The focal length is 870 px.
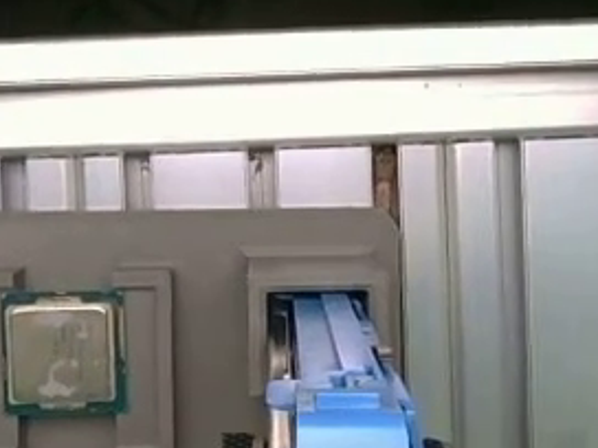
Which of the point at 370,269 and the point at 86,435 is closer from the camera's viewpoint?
the point at 370,269

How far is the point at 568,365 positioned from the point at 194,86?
153 millimetres

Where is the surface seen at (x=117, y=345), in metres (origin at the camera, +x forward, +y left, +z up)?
(0.266, 0.055, -0.036)

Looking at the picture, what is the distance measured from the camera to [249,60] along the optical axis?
0.28 metres

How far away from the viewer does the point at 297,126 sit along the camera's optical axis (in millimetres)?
281

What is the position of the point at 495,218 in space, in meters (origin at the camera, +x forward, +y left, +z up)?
(0.287, -0.064, 0.002)

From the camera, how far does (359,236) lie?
276 mm

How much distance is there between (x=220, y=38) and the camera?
277 mm

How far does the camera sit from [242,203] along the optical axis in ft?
0.92

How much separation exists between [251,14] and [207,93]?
0.84 m

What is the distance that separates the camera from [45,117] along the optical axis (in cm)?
27.7

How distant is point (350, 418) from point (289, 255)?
0.12 m

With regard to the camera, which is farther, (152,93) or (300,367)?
(152,93)

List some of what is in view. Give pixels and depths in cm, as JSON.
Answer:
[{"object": "disk", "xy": [330, 352], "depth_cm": 18.7}, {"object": "grey parts holder", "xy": [174, 244], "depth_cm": 27.5}, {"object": "processor chip", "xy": [64, 356], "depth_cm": 26.5}]

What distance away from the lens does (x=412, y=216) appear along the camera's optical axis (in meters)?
0.29

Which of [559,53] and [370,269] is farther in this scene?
[559,53]

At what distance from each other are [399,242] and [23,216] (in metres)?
0.12

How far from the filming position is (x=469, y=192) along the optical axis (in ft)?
0.94
